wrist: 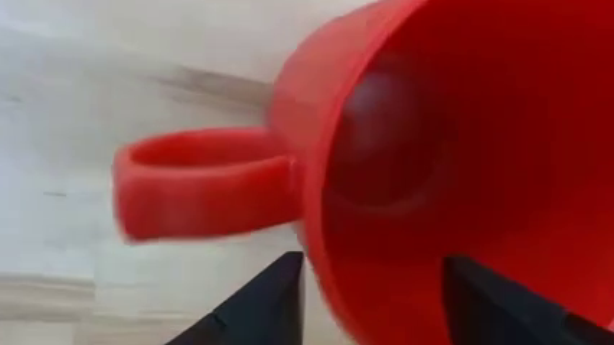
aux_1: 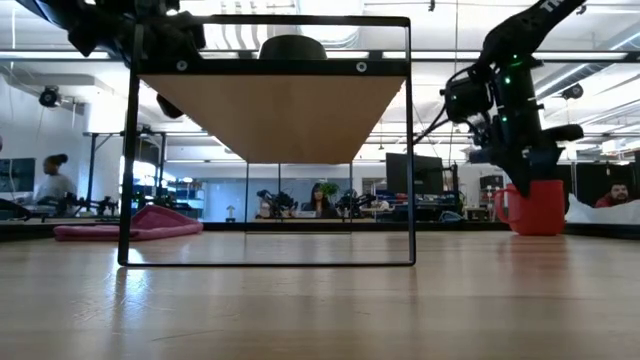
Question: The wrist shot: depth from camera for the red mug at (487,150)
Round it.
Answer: 16 centimetres.

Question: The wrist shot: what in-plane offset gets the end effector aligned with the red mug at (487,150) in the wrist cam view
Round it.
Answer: Right by 4 centimetres, up by 1 centimetre.

